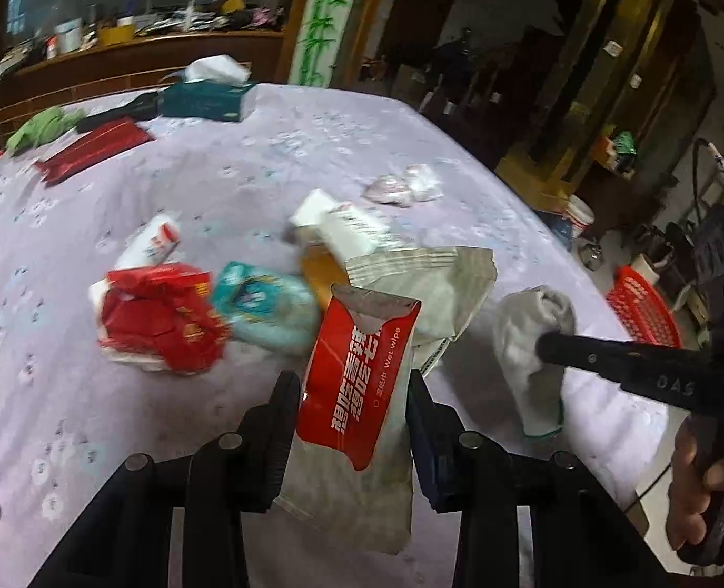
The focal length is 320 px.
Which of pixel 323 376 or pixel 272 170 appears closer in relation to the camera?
pixel 323 376

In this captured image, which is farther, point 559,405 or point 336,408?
point 559,405

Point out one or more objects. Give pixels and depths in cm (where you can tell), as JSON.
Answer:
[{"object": "small white bottle", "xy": [153, 241], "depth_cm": 21.0}, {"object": "red basket", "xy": [643, 307]}, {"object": "purple tablecloth", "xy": [248, 165], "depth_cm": 35.5}, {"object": "teal packet", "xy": [264, 302], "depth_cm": 21.6}, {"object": "red crumpled wrapper", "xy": [158, 315], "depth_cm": 16.1}]

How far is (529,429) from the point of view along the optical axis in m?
0.18

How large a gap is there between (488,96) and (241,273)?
3.71 m

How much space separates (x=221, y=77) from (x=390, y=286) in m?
0.48

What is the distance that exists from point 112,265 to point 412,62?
4566 millimetres

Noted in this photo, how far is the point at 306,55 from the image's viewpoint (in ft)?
3.25

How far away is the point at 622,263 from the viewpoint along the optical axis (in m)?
2.59

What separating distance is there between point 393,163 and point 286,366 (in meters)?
0.36

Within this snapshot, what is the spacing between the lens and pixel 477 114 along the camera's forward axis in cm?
288.8

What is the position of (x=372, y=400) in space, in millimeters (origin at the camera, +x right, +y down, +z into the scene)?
(4, 35, 103)

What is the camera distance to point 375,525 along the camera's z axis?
0.09m

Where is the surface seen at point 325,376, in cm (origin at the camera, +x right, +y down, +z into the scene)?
(-1.3, 2.9, 10.9)

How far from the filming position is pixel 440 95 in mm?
2971

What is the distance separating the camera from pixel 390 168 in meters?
0.44

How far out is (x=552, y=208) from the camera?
2076 mm

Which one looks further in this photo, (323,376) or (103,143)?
(103,143)
